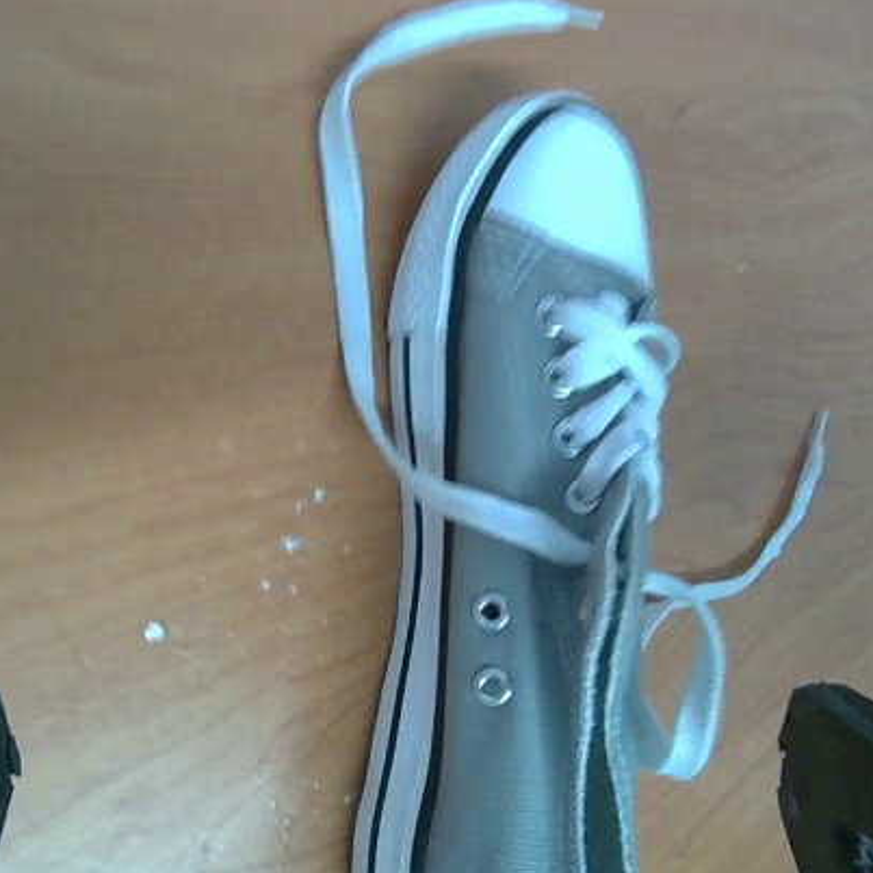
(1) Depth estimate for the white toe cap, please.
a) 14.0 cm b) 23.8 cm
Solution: b
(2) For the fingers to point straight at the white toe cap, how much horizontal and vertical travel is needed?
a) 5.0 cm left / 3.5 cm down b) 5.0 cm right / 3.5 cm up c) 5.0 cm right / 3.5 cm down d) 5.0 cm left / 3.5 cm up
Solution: b
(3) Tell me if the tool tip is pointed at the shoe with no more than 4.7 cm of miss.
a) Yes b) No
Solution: a
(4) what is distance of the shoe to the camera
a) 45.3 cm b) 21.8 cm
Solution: b
